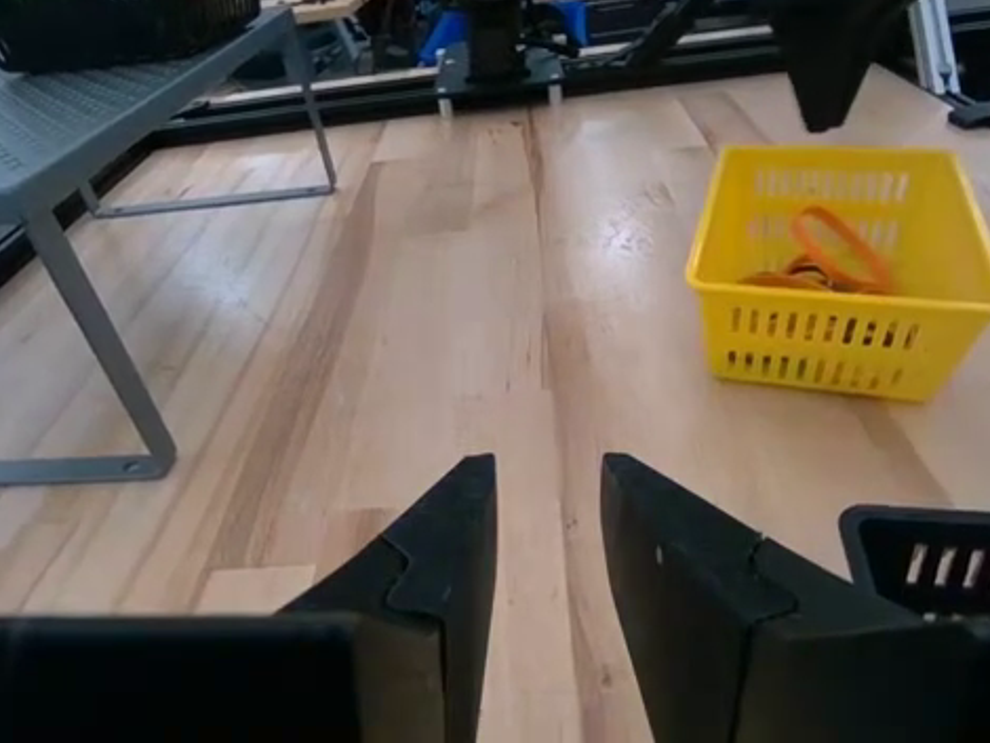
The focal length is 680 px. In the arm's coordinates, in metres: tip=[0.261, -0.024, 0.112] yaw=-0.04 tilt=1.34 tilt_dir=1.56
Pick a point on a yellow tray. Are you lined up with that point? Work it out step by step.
Yellow tray: at (805, 339)
Where the gripper would land, going straight down: below the picture
Gap right in the picture: about 0.108 m
Gap up in the picture: about 0.157 m
Picture right, in the arm's axes = (cos(yaw), sin(yaw)) = (cos(-0.04), sin(-0.04)) = (0.999, -0.040)
Picture up, in the arm's axes = (-sin(yaw), cos(yaw)) = (0.040, 0.999)
Move = gap right * picture right + gap up * picture up = 0.108 * (0.999, -0.040) + 0.157 * (0.040, 0.999) = (0.114, 0.153) m
Target = tip + move = (0.261, -0.024) + (0.114, 0.153) = (0.375, 0.129) m
Distance to move = sqrt(0.114^2 + 0.153^2) = 0.191 m
Lined up (within 0.02 m)? 0.191 >= 0.02, so no
